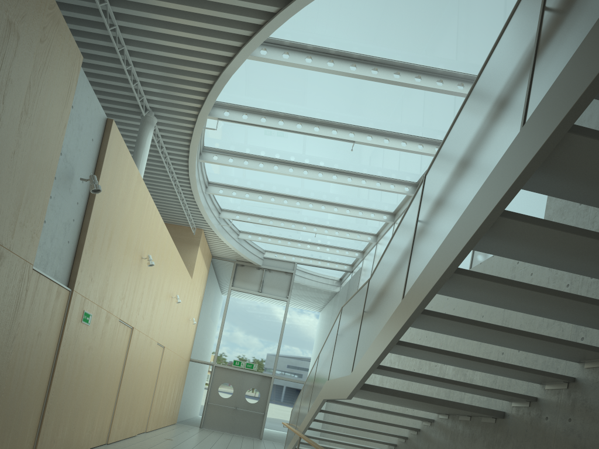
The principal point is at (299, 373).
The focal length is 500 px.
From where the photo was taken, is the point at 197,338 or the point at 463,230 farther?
the point at 197,338

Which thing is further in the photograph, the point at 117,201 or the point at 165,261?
the point at 165,261

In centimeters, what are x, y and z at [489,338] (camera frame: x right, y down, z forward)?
(141, -26, 370)

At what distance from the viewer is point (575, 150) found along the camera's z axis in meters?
2.04

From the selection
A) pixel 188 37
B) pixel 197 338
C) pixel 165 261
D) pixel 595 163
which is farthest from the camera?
pixel 197 338

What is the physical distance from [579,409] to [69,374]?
5435 millimetres

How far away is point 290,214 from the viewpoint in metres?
12.9

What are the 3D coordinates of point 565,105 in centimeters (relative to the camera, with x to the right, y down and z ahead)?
(98, -99, 183)

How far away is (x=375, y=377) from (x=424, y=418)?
3.83m

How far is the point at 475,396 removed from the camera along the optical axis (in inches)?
222

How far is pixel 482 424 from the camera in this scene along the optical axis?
17.5ft

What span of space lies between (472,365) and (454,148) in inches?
67.5

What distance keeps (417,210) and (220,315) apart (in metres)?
13.3

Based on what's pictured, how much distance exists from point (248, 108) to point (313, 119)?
1088 mm

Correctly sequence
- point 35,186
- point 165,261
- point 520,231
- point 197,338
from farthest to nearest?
1. point 197,338
2. point 165,261
3. point 35,186
4. point 520,231

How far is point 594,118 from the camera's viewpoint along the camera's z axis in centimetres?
441

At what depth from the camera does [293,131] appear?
8284 mm

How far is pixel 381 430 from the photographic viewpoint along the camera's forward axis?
9236 millimetres

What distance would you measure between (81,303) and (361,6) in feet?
15.6

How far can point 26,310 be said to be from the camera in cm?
471

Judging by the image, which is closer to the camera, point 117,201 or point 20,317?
point 20,317

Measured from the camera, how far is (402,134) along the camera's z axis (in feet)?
27.4

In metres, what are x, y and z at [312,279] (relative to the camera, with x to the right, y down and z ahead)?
(0.45, -3.17, 16.85)
